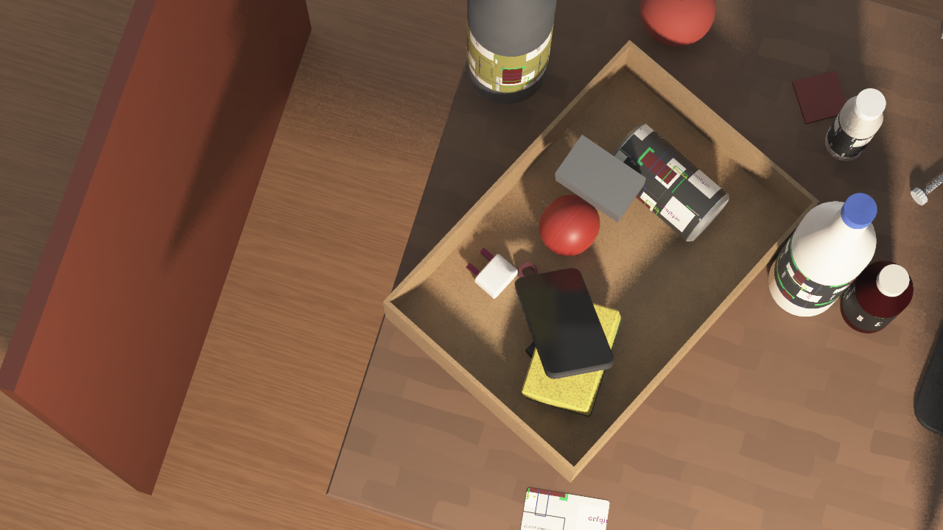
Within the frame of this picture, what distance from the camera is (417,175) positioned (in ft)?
9.264

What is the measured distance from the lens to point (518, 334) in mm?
2068

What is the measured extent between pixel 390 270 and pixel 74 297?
850 mm

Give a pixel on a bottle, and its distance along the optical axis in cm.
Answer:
[855, 125], 201.4 cm

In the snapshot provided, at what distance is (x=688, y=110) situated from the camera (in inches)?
82.23

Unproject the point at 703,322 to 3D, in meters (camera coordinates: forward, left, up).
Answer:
(1.999, -0.236, -0.059)

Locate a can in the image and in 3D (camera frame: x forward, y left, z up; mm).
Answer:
[671,182], at (2039, -207, 85)

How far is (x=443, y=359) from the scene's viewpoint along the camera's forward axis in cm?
201.0

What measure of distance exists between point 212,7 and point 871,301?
801mm

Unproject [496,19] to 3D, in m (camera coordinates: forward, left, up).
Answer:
(1.896, -0.024, 0.236)

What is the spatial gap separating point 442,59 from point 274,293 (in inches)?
16.53

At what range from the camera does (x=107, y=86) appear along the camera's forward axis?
194.6cm

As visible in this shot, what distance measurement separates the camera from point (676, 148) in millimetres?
2116

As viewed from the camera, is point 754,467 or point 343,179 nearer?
point 754,467

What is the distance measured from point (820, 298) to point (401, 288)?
42.4cm

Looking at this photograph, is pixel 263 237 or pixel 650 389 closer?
pixel 650 389

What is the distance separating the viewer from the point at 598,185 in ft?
6.538

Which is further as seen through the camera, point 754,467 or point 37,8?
point 37,8

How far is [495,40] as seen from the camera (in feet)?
6.368
